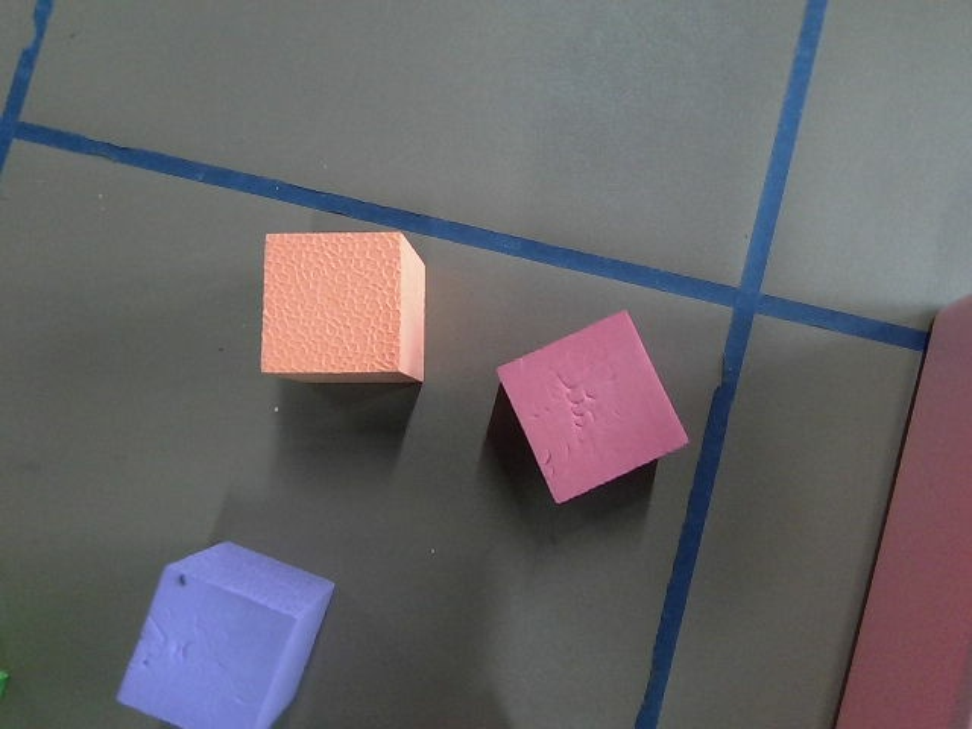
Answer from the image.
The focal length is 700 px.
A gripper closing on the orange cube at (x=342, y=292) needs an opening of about 7.2 centimetres.
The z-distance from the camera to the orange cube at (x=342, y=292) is 29.7 centimetres.
